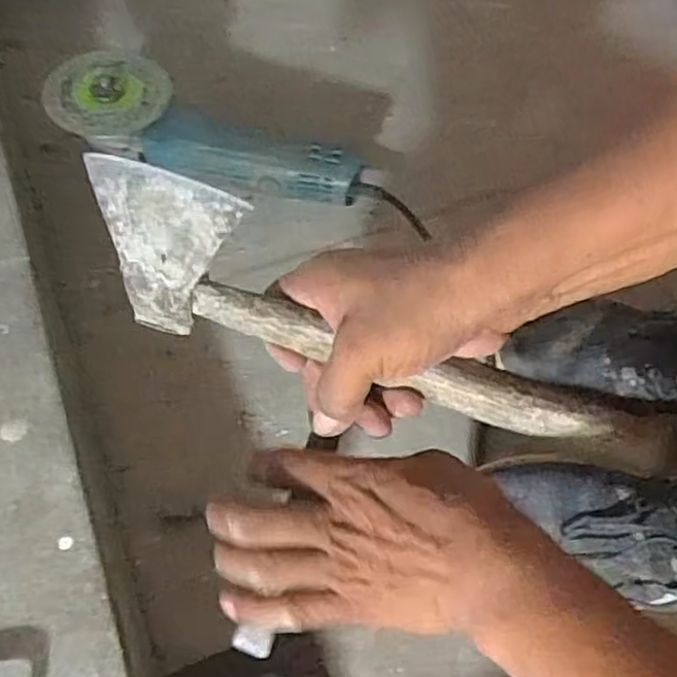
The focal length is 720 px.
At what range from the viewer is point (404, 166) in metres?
0.724

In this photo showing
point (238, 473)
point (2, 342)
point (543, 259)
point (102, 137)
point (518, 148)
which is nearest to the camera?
point (543, 259)

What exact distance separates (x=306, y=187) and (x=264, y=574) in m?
0.398

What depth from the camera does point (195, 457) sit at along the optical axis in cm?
56.7

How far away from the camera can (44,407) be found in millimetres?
491

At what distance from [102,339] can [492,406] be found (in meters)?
0.360

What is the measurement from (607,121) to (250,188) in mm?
396

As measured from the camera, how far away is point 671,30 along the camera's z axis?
2.719 feet

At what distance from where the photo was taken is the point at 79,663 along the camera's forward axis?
41.1cm

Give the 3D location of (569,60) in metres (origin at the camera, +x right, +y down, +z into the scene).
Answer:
(0.267, -0.321, 0.820)

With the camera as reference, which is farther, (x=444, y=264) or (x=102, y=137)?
(x=102, y=137)

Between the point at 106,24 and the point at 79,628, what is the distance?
640 mm

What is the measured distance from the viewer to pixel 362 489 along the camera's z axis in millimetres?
370

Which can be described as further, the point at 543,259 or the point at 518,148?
the point at 518,148

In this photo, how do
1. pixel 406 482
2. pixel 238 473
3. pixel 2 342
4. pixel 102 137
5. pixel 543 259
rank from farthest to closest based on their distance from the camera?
1. pixel 102 137
2. pixel 238 473
3. pixel 2 342
4. pixel 406 482
5. pixel 543 259

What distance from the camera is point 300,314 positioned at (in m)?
0.390

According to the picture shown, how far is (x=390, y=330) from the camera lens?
0.346 meters

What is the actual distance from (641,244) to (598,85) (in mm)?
547

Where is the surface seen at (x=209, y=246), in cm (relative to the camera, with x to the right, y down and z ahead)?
(-6.3, -4.6, 36.7)

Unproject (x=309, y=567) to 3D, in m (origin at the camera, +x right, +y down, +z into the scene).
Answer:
(-0.014, 0.116, 0.369)

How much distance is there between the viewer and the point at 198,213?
1.157 feet

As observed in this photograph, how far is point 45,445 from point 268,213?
0.975ft

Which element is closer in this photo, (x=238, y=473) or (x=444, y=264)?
(x=444, y=264)
